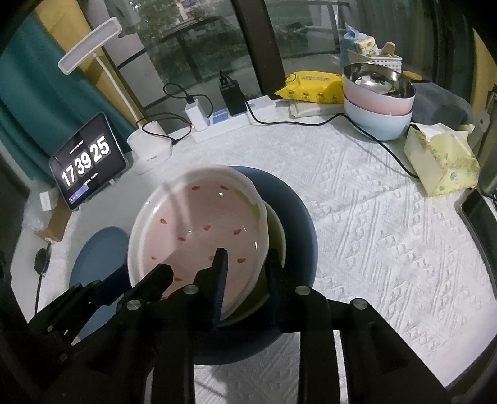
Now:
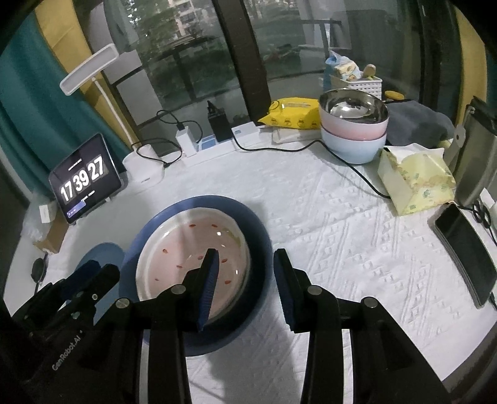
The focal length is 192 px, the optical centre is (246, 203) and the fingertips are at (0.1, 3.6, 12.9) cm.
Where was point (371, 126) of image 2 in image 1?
[398, 101]
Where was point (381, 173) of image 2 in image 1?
[408, 151]
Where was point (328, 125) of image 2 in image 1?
[353, 97]
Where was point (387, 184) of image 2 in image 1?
[415, 163]
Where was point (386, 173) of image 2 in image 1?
[414, 151]
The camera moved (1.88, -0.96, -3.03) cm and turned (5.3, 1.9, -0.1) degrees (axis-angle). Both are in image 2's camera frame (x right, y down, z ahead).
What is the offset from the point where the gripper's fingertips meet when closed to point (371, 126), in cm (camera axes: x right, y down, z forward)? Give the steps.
Same point in image 1: (398, 101)
Lens distortion: too large to triangulate
Estimated depth ≈ 20.5 cm
Right of the camera ≈ 17.0 cm
Down from the camera ≈ -10.3 cm
Offset = (right, down, depth) - fingertips = (17.0, -10.3, 20.5) - (0.1, 3.6, 12.9) = (16.9, -13.9, 7.6) cm
Between the fingers? no
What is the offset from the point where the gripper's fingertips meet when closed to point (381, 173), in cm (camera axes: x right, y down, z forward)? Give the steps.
Same point in image 1: (408, 151)
Lens distortion: too large to triangulate
Estimated depth ≈ 23.7 cm
Right of the camera ≈ 20.8 cm
Down from the camera ≈ -4.6 cm
Offset = (right, down, depth) - fingertips = (20.8, -4.6, 23.7) - (0.1, 3.6, 12.9) = (20.7, -8.2, 10.8) cm
Between the fingers? no
